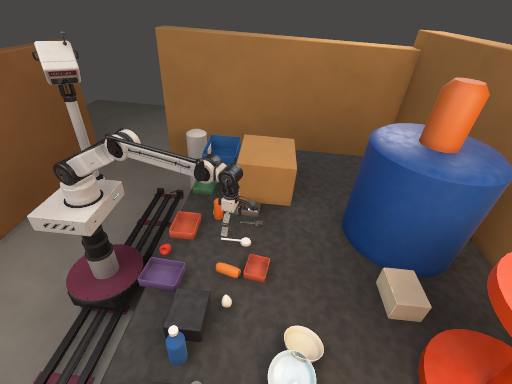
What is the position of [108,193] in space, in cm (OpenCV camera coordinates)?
(-83.9, 0.9, 155.8)

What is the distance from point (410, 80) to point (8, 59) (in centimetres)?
356.8

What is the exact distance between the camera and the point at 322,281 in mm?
1378

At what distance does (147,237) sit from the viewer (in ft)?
8.052

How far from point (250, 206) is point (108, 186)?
1014 millimetres

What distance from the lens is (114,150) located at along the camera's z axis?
1117 mm

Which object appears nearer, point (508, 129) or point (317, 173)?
point (508, 129)

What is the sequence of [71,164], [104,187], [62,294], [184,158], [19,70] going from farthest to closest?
[19,70]
[62,294]
[104,187]
[71,164]
[184,158]

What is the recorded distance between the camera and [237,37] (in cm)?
257.6

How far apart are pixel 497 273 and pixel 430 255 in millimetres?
587

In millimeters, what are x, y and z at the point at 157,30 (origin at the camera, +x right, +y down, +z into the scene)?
(-932, -1527, 2591)

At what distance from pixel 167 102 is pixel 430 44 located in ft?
8.432

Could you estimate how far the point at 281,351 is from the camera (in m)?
1.090

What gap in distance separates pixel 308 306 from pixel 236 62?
2349 mm

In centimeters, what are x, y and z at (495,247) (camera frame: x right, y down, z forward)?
(134.4, 31.1, 153.7)

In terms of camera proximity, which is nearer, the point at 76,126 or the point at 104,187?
the point at 76,126

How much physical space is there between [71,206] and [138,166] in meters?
2.131

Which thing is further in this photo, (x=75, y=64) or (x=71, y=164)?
(x=71, y=164)

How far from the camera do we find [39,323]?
180.1 cm

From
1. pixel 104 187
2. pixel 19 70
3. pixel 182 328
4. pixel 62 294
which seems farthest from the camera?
pixel 19 70

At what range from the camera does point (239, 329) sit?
3.775ft

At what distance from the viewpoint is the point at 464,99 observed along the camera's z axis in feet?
3.764

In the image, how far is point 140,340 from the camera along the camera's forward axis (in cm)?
108.8
